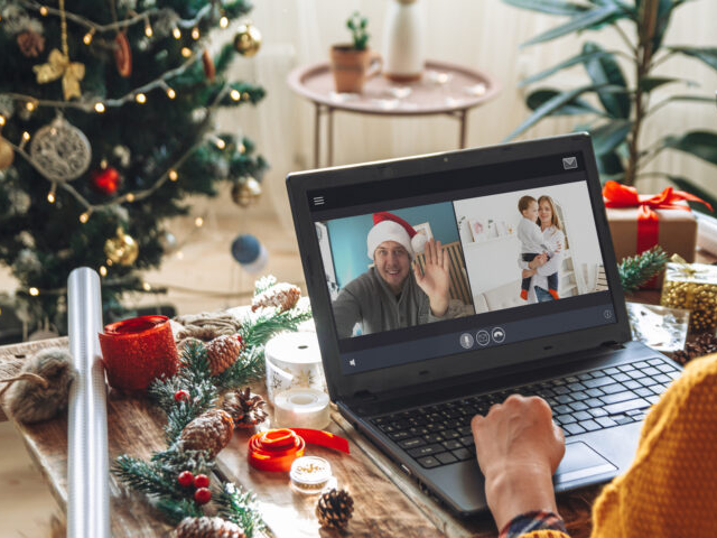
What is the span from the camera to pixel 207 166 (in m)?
2.00

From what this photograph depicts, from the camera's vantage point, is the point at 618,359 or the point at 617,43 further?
the point at 617,43

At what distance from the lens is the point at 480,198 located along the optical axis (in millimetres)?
953

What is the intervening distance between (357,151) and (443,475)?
257 cm

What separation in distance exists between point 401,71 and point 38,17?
1060mm

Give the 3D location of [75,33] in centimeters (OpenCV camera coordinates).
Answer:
(-63, -53, 177)

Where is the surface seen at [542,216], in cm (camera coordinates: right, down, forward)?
(23, -6, 98)

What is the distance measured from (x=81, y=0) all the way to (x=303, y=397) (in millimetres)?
1278

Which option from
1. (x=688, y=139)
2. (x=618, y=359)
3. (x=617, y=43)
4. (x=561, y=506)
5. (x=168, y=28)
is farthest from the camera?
(x=617, y=43)

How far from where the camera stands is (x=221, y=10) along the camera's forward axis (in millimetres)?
1907

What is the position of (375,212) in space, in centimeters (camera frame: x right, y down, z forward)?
(2, -6, 90)

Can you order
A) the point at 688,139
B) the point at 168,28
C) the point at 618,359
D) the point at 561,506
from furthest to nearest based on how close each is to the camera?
the point at 688,139 → the point at 168,28 → the point at 618,359 → the point at 561,506

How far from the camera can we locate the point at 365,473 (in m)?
0.78

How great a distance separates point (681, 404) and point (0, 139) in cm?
155

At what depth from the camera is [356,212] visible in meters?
0.90

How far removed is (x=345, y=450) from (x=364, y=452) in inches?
0.8

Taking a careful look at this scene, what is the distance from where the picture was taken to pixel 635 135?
227 cm

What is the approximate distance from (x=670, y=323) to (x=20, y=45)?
4.45ft

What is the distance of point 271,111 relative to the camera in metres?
3.08

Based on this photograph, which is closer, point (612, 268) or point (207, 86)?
point (612, 268)

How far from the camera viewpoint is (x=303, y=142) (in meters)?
3.18

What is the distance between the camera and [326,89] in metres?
2.38
